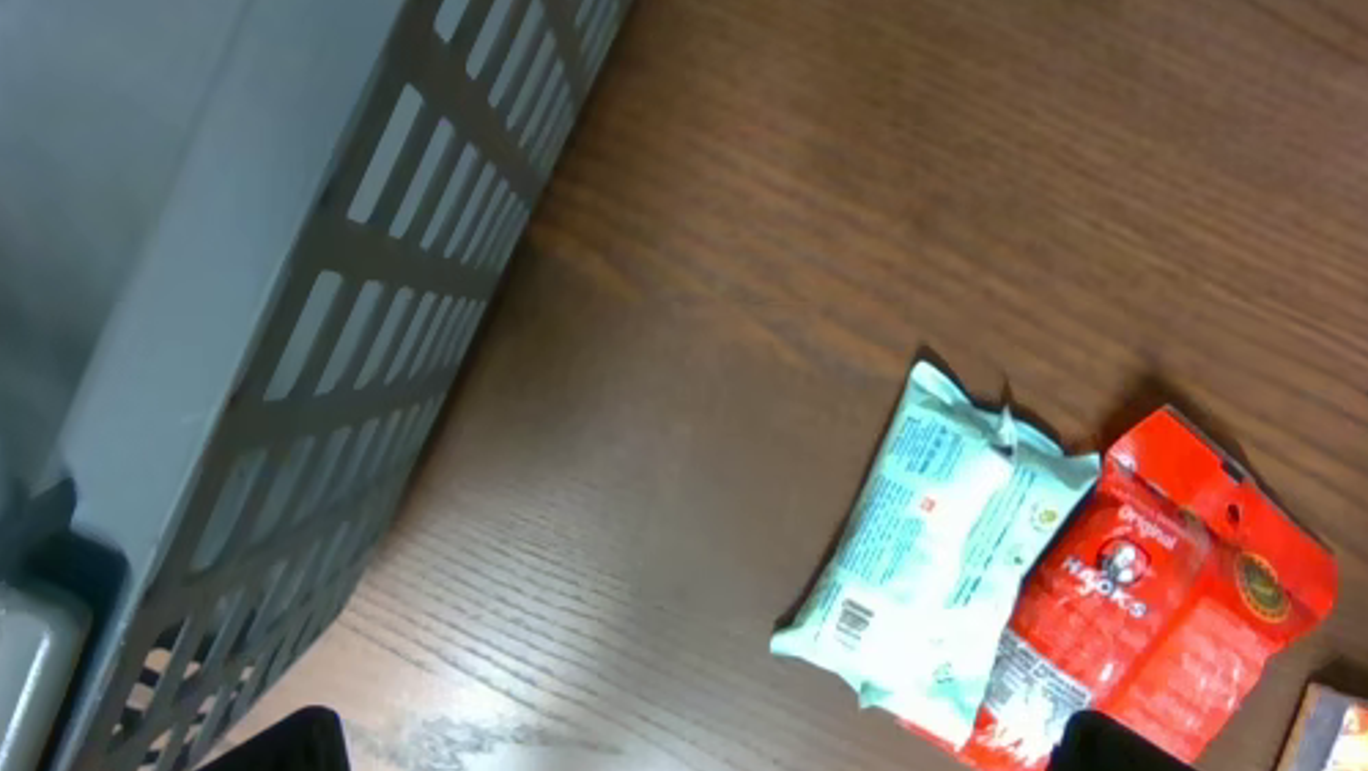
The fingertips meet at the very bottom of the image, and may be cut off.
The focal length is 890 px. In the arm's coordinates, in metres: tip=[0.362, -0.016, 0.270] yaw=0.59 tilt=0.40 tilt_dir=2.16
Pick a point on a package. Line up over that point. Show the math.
Package: pixel (974, 487)
Spot straight below the gripper: (689, 487)
Gap right in the picture ≈ 0.111 m
Gap up in the picture ≈ 0.004 m
Picture right, in the arm's axes = (cos(yaw), sin(yaw)) = (cos(0.59), sin(0.59)) = (0.831, 0.556)
Picture up, in the arm's axes = (-sin(yaw), cos(yaw)) = (-0.556, 0.831)
Move = gap right × picture right + gap up × picture up = 0.111 × (0.831, 0.556) + 0.004 × (-0.556, 0.831) = (0.090, 0.065) m
New position = tip + move = (0.362, -0.016) + (0.090, 0.065) = (0.452, 0.049) m
Distance to move = √(0.090² + 0.065²) = 0.111 m
Already lined up (within 0.02 m)? 0.111 ≥ 0.02, so no
